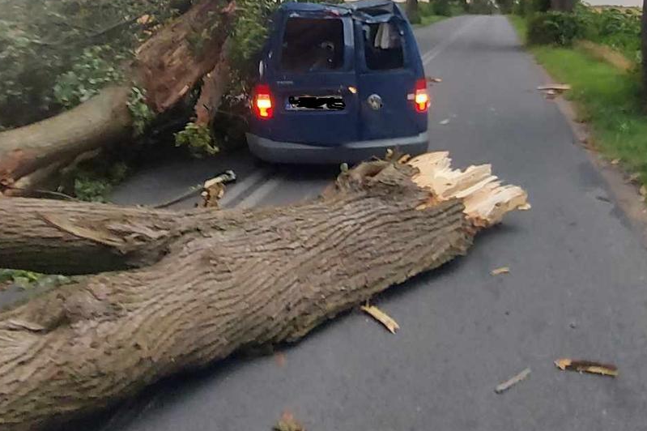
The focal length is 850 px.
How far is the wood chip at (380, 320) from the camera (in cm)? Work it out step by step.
Edge pixels: (365, 304), (398, 330)
True size ≈ 26.6 cm
Size in pixels = √((398 − 365)² + (330 − 304)²) = 42 px
Distance from the camera = focal length × true size ÷ size in pixels = 850 × 26.6 ÷ 42 = 538.3 cm
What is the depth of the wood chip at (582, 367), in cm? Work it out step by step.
Edge pixels: (554, 362), (618, 370)
True size ≈ 35.1 cm
Size in pixels = √((618 − 554)² + (370 − 362)²) = 64 px
Distance from the camera = focal length × true size ÷ size in pixels = 850 × 35.1 ÷ 64 = 466.2 cm
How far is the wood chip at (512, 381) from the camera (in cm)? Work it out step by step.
Edge pixels: (494, 392), (531, 370)
True size ≈ 22.4 cm
Size in pixels = √((531 − 494)² + (392 − 370)²) = 43 px
Distance from the camera = focal length × true size ÷ size in pixels = 850 × 22.4 ÷ 43 = 442.8 cm
